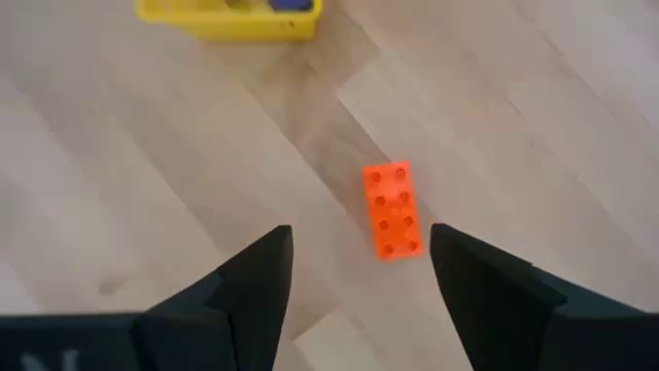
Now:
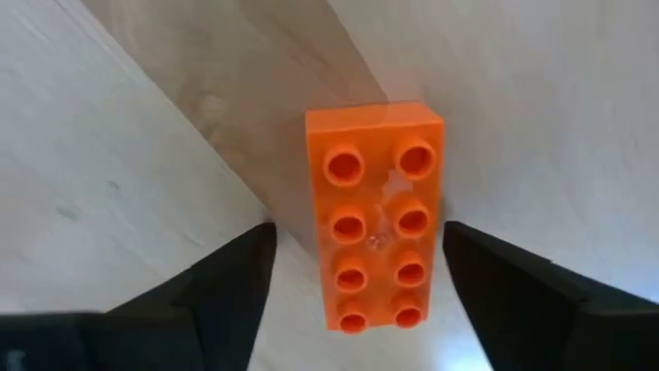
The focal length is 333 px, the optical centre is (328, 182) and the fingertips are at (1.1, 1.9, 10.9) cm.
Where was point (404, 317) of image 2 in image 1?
[412, 244]
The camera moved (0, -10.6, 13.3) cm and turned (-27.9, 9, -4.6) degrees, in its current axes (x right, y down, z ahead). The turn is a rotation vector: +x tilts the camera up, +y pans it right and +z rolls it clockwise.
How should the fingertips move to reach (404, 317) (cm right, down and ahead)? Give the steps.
In image 1: (412, 244)
Lens distortion: small
Without the rotation = (412, 244) rotated by (27.9, -9, 4.6) degrees = (360, 83)
Parallax in y = 83 - 317 = -234 px
Pixels from centre = 83 - 182 = -99 px
Depth = (focal length × move down - pixels from centre × move ahead) / parallax = (333 × (-10.6) - (-99) × 13.3) / (-234) = (-3529.8 - (-1316.7)) / (-234) = -2213.1 / (-234) = 9.5 cm
Right of the camera = (x - centre x) × depth / focal length = (404 - 328) × 9.5 / 333 = 2.2 cm
Down from the camera = (y - centre y) × depth / focal length = (317 - 182) × 9.5 / 333 = 3.9 cm
Offset = (right, down, depth) - fingertips = (2.2, 3.9, 9.5) - (1.1, 1.9, 10.9) = (1.1, 2.0, -1.4) cm
Between the fingers? maybe
